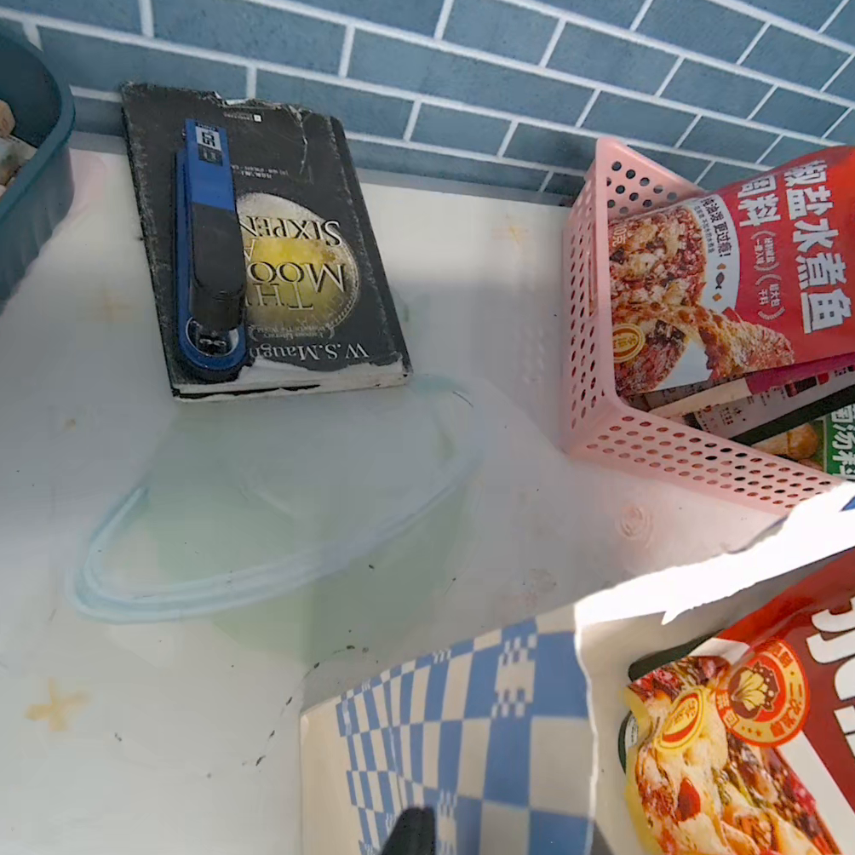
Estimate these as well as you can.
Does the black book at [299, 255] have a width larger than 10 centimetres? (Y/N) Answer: Y.
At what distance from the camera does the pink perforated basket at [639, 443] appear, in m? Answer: 0.432 metres.
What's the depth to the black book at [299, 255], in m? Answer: 0.389 metres.
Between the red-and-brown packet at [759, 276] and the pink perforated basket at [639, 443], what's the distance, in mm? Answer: 141 millimetres.
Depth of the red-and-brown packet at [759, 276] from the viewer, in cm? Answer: 41.5 centimetres.
